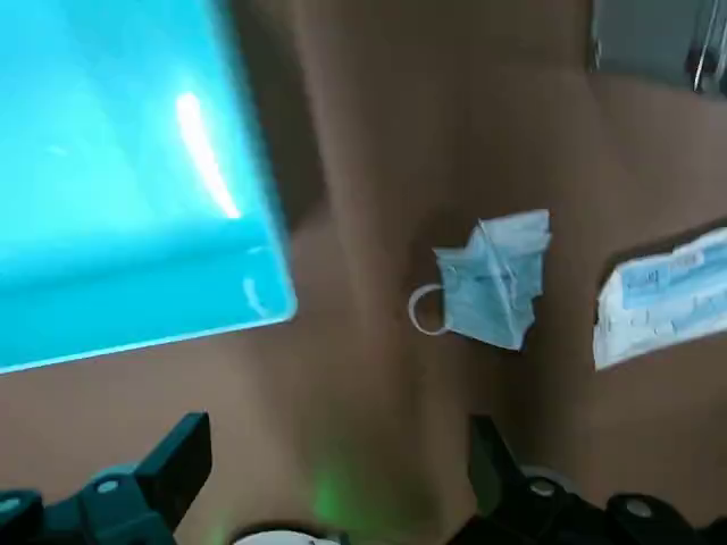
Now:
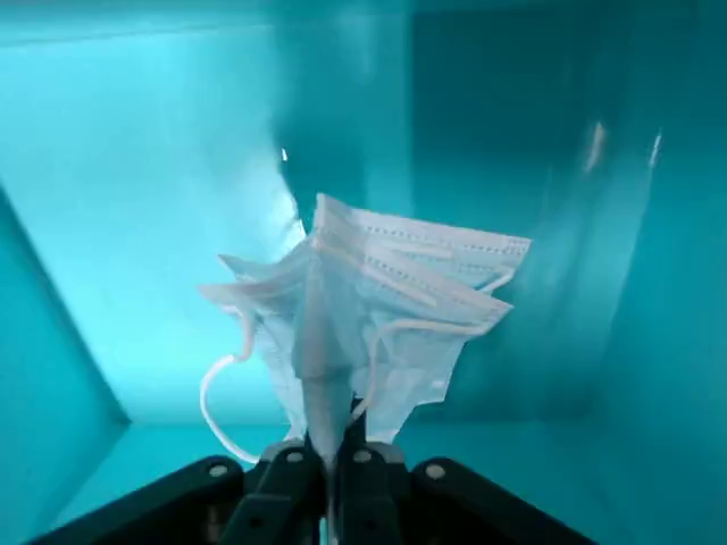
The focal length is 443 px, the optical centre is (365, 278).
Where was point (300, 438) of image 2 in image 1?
on the gripper
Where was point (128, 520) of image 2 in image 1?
on the gripper
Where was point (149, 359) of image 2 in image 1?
out of view
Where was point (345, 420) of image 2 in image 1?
on the gripper
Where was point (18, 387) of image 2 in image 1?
out of view
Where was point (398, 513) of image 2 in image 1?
on the gripper
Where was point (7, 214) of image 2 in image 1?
out of view
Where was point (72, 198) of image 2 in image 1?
out of view
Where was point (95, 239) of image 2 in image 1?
out of view
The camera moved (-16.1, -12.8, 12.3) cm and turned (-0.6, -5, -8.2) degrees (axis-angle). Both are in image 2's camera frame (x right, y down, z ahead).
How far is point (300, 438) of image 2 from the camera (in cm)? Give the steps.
In image 1: it moves with the camera, so can't triangulate
Depth ≈ 12.3 cm
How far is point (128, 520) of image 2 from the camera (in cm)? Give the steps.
In image 1: it moves with the camera, so can't triangulate
Depth ≈ 8.6 cm
